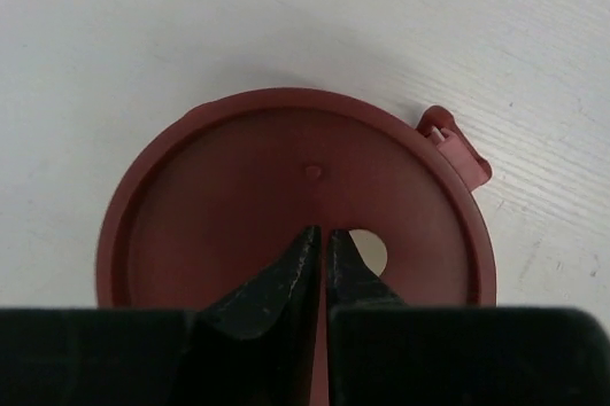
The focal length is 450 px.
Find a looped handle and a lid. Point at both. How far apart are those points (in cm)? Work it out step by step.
Looped handle: pixel (437, 125), depth ≈ 17.2 cm
Lid: pixel (261, 165), depth ≈ 16.1 cm
Difference across the image ≈ 6.7 cm
Depth difference = 17.2 - 16.1 = 1.1 cm
Distance = √(difference across the image² + depth difference²) = √(6.7² + 1.1²) = 6.8 cm
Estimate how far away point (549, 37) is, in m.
0.21
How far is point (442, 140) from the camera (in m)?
0.16
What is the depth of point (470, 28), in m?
0.21
